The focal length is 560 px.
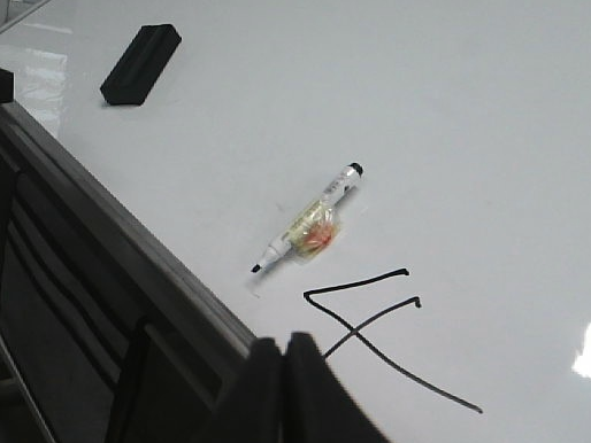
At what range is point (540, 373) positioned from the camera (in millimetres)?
362

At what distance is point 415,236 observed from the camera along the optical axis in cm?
45.1

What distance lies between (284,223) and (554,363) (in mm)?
240

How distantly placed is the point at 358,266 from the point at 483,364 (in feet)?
0.40

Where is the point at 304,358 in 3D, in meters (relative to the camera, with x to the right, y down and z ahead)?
(0.002, 0.024, 0.100)

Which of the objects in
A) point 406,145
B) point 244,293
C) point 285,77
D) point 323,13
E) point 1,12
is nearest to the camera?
point 244,293

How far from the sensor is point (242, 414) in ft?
0.27

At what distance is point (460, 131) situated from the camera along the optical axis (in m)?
0.50

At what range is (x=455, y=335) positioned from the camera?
15.50 inches

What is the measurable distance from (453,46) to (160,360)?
453 mm

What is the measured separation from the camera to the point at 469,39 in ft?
1.84

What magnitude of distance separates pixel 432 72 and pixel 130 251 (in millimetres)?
344

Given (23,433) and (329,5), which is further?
(23,433)

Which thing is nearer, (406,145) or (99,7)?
(406,145)

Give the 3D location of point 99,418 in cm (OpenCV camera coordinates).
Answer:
(-24.6, 24.7, 70.7)

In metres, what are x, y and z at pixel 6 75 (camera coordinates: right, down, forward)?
(-0.219, -0.111, 0.430)

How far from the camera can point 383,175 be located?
498 mm

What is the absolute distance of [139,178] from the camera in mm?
599

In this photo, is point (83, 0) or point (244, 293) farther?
point (83, 0)

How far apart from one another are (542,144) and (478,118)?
0.06 metres

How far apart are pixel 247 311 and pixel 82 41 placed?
556 millimetres

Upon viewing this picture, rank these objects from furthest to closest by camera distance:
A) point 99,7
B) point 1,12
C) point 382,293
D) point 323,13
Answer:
1. point 1,12
2. point 99,7
3. point 323,13
4. point 382,293

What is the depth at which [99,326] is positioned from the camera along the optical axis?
68.9 cm
